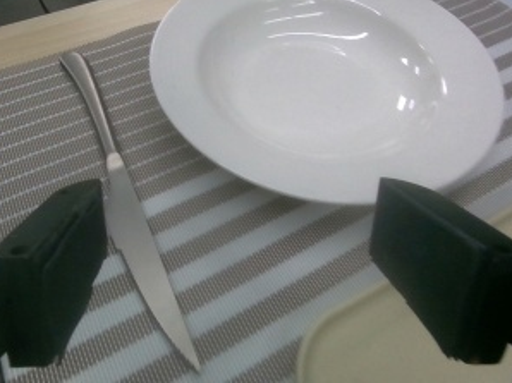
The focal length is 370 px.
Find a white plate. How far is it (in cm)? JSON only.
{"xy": [327, 85], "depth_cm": 25.7}
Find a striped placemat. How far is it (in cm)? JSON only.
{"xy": [265, 251], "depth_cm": 19.7}
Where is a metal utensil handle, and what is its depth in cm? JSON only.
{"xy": [74, 64], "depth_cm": 26.7}
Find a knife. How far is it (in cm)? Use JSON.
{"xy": [131, 232], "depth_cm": 20.0}
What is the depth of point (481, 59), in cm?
22.9
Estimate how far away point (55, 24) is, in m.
0.34
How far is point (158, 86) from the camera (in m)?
0.21
